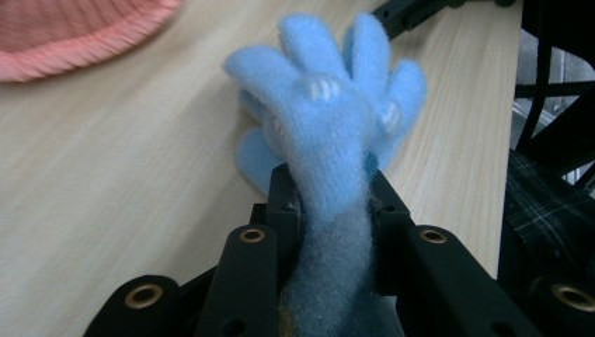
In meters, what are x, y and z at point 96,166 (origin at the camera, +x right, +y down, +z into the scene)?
(-0.075, -0.001, 0.113)

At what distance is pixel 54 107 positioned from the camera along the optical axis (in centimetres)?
11.6

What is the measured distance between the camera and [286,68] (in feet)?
0.313

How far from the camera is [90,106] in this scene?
0.120 meters

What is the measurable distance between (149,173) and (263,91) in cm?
5.9

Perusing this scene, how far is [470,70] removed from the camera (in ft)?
0.636

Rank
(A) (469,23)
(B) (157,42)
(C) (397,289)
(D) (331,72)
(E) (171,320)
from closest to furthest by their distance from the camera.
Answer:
(E) (171,320)
(C) (397,289)
(D) (331,72)
(B) (157,42)
(A) (469,23)

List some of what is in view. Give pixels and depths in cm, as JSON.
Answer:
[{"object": "blue glove", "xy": [330, 118], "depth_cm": 8.6}]

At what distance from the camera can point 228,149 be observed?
5.10 inches

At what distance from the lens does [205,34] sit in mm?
149

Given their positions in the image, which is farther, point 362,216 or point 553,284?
point 362,216

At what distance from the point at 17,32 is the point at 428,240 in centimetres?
14.3

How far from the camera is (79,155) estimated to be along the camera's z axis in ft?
0.369

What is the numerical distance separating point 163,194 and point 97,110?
44mm

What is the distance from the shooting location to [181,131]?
0.127m

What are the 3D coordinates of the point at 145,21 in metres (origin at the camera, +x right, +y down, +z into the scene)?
(-0.063, -0.060, 0.124)

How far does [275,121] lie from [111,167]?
0.069m

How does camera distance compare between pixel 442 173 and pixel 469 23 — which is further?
pixel 469 23
